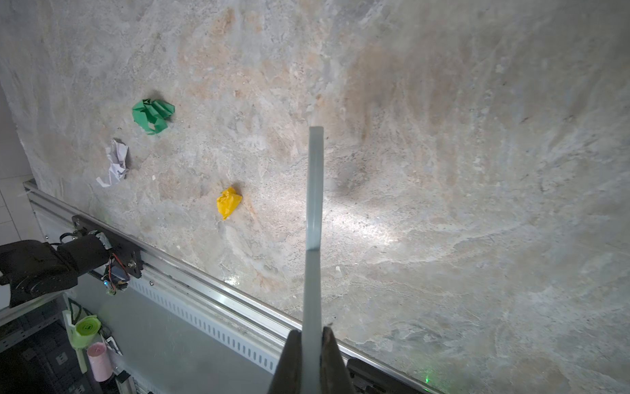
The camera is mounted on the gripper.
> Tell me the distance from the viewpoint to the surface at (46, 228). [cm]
55.3 centimeters
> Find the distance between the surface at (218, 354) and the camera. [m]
0.407 meters
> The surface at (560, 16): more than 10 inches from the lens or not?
no
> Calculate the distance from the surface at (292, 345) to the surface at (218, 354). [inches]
17.4 inches
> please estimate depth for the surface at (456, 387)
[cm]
24.9 centimeters
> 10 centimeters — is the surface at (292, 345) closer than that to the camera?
yes
